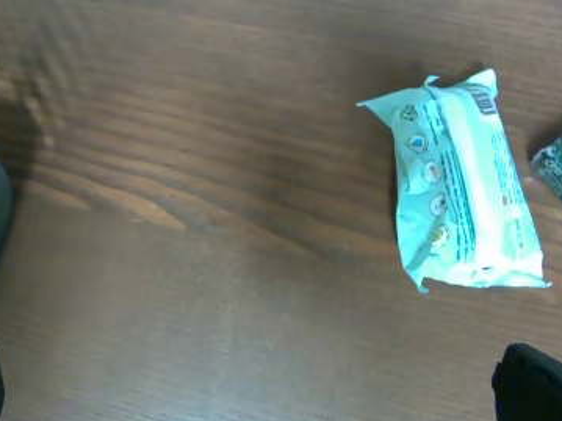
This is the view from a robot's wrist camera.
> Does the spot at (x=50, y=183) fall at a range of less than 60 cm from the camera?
Yep.
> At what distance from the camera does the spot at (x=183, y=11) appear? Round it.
About 0.34 m from the camera.
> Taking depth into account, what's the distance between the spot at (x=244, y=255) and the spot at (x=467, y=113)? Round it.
It's about 0.14 m.
